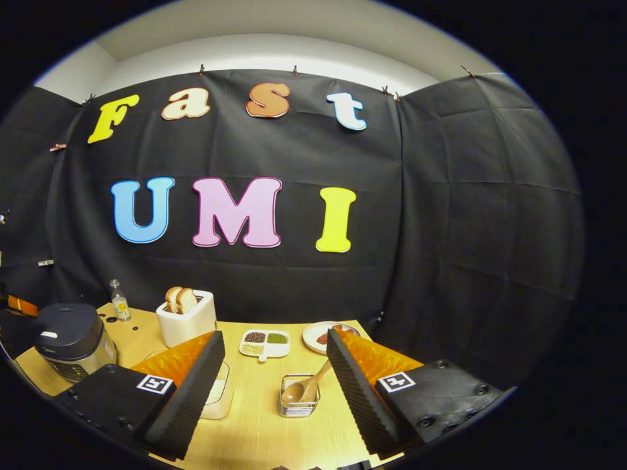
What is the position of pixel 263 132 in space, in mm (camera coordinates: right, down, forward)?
(-192, -498, 779)

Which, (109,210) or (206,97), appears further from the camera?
(206,97)

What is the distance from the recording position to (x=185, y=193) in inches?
27.57

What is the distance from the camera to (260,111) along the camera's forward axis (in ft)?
2.508

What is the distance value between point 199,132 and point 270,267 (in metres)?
0.732

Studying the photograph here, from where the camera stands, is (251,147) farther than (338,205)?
No

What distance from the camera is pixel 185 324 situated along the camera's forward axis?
0.436 m

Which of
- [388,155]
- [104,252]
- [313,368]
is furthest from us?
[388,155]

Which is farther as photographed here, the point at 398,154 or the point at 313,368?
the point at 398,154

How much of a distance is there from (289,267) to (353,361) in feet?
2.544

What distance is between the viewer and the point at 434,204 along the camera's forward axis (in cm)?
84.0

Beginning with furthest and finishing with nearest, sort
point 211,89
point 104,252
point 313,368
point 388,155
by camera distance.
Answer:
point 388,155
point 211,89
point 104,252
point 313,368

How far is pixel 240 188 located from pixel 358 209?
0.521 metres

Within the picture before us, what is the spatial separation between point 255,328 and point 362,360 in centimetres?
69.8

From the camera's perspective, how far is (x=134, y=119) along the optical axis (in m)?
0.558

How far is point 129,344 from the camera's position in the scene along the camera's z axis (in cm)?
38.0

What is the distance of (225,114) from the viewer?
71.0cm

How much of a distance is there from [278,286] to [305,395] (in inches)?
22.61

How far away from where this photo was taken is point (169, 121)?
0.632 m

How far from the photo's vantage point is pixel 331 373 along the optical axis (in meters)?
0.455

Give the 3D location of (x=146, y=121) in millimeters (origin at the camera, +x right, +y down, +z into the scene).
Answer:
(-724, -622, 588)

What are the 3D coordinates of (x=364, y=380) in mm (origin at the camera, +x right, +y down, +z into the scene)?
(28, 75, 73)

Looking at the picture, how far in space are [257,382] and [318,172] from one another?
885 mm
